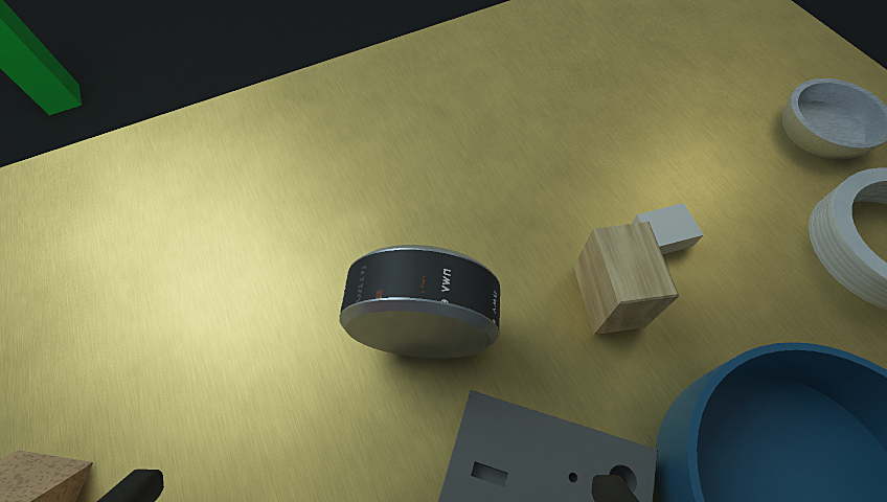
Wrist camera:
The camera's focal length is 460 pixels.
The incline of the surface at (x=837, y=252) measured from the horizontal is 90 deg.
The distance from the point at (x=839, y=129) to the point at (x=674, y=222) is 0.18 meters.
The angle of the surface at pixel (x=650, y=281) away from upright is 90 deg.
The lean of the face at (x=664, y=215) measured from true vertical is 90 deg.
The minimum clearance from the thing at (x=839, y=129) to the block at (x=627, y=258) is 0.18 meters.
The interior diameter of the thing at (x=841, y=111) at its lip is 0.06 meters.
